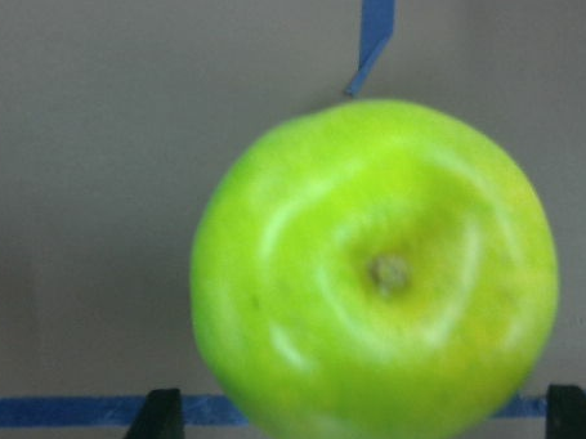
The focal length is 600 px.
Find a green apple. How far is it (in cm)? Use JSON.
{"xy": [375, 267], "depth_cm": 13.6}
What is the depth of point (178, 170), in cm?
18.3
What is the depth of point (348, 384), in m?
0.134
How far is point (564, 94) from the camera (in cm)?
19.3
